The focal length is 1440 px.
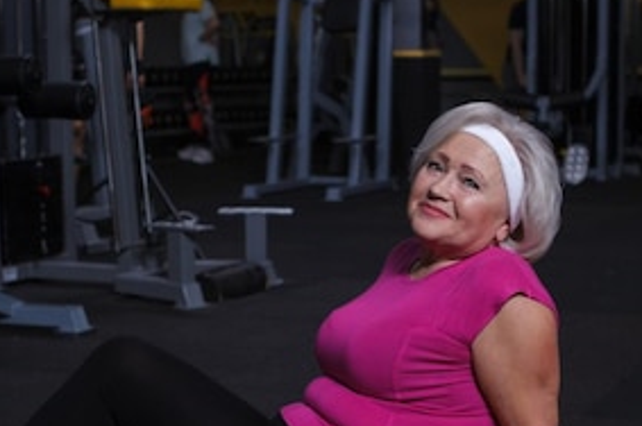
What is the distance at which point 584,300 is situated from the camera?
4.61m

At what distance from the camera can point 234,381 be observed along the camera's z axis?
344 cm

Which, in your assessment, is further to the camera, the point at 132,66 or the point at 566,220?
the point at 566,220

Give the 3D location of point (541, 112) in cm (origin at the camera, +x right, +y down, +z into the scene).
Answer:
(126, -58, 836)

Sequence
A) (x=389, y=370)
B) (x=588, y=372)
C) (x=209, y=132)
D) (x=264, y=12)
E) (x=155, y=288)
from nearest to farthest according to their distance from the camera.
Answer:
(x=389, y=370) < (x=588, y=372) < (x=155, y=288) < (x=209, y=132) < (x=264, y=12)

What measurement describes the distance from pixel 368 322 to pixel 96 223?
14.3 feet

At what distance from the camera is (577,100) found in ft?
28.7

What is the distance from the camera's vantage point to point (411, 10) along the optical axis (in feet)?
30.0

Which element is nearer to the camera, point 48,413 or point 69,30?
point 48,413

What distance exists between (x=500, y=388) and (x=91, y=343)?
233 cm

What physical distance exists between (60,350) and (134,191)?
920mm

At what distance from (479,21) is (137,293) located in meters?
12.0

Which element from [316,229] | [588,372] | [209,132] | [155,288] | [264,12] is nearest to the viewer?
[588,372]

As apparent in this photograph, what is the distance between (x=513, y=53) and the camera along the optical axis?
997 cm

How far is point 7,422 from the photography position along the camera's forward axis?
3.05 meters

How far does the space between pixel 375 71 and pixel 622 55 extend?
1663 mm

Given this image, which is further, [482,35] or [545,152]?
[482,35]

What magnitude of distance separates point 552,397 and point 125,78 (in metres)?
3.08

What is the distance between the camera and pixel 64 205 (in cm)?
489

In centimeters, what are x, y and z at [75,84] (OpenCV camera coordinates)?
(-64, -34, 381)

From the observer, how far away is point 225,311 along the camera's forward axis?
14.5 feet

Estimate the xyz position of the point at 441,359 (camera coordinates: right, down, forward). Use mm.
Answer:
(150, 182, 1788)

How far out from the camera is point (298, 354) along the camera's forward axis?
3.76m
